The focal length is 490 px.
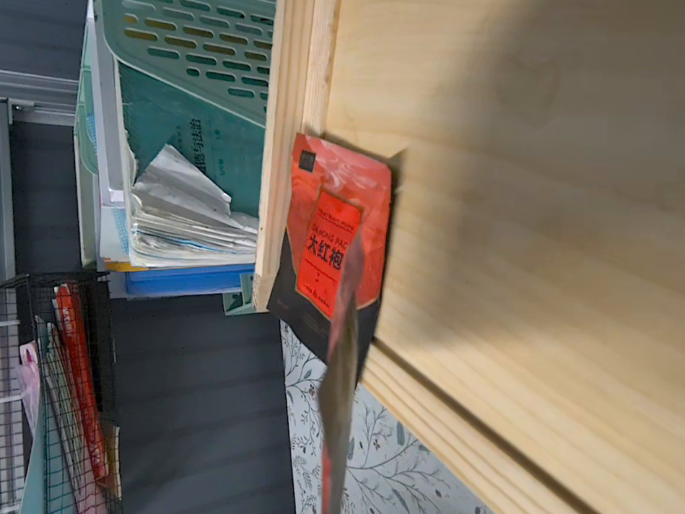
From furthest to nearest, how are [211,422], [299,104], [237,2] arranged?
1. [211,422]
2. [237,2]
3. [299,104]

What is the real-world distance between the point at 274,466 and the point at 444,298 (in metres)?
0.698

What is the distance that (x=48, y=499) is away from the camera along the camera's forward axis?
45.7 centimetres

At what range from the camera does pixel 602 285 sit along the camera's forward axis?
116mm

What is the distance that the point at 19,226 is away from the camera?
62.7 cm

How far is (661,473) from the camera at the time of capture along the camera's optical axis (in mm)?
106

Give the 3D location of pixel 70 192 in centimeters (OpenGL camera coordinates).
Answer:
(-37.5, 8.1, -66.4)

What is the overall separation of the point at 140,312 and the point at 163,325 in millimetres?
37

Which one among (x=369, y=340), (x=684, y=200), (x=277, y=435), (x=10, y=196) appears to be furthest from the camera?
(x=277, y=435)

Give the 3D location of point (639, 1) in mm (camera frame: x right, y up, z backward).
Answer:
(65, 52, -111)

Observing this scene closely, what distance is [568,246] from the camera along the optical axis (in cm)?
12.4

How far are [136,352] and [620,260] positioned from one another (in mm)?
685

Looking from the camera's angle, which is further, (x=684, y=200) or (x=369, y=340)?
(x=369, y=340)

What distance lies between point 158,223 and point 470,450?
298 mm

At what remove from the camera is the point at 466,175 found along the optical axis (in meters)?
0.151

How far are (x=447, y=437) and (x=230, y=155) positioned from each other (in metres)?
0.320

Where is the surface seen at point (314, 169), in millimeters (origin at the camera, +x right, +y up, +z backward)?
(-13, 37, -226)

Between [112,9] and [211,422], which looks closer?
[112,9]

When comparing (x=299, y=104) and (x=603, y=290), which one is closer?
(x=603, y=290)

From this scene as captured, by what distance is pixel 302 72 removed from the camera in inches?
8.87

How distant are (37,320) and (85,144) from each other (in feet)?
0.684

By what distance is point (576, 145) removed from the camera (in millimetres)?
122

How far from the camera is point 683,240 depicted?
0.103 metres
